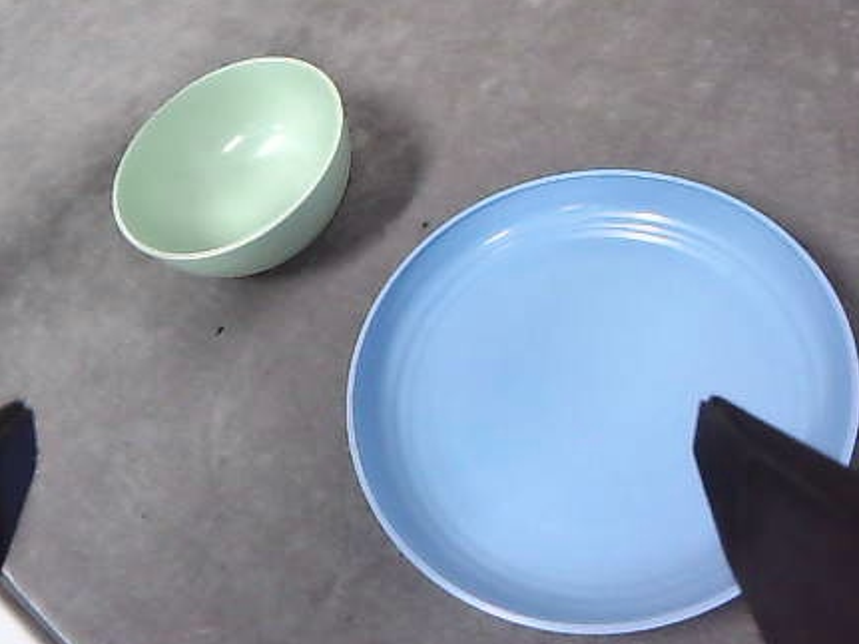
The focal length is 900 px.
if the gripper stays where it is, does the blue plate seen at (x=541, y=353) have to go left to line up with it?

Yes

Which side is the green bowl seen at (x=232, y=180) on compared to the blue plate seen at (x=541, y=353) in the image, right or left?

left

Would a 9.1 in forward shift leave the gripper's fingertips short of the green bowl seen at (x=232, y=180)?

Yes

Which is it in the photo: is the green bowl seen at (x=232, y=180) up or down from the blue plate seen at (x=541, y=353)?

up

